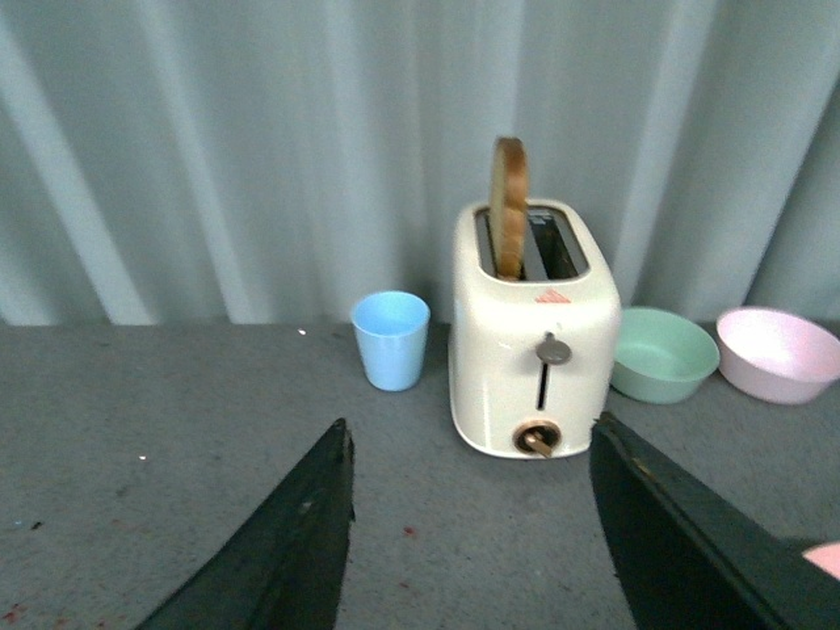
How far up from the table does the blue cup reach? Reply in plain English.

The blue cup rises 83 millimetres from the table.

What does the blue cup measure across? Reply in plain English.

Width-wise, the blue cup comes in at 67 millimetres.

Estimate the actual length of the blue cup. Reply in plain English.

End to end, the blue cup spans about 106 millimetres.

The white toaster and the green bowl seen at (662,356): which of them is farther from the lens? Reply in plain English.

Between the white toaster and the green bowl seen at (662,356), the object deeper in the scene is the green bowl.

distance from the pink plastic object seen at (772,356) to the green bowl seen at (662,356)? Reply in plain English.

Between the pink plastic object seen at (772,356) and the green bowl seen at (662,356), the distance is 121 millimetres.

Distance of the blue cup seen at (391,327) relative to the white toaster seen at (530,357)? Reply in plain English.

The distance from the white toaster seen at (530,357) to the blue cup seen at (391,327) is 216 millimetres.

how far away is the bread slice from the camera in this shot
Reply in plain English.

The bread slice has a depth from the camera of 424 millimetres.

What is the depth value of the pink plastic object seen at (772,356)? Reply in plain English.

The distance from the camera to the pink plastic object seen at (772,356) is 586 millimetres.

